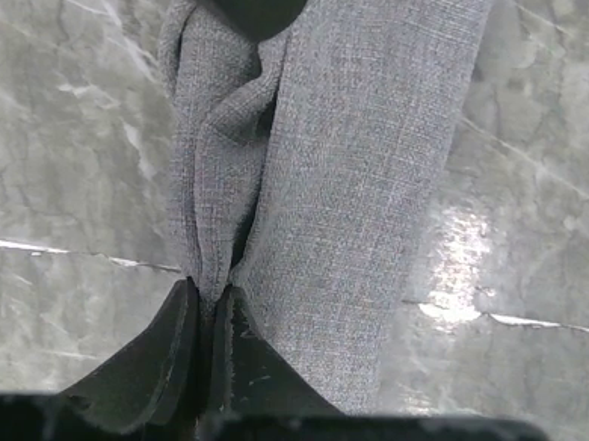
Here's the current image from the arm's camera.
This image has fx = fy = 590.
viewer distance to the surface at (521, 262) (centimetres): 19.1
sensor-to-surface at (249, 243) distance (centimetres): 15.0
the surface at (357, 284) range from camera (centimetres): 17.1
lens-to-surface at (245, 145) distance (centimetres): 14.7
the surface at (348, 26) distance from the surface at (245, 145) (centimetres): 4.0
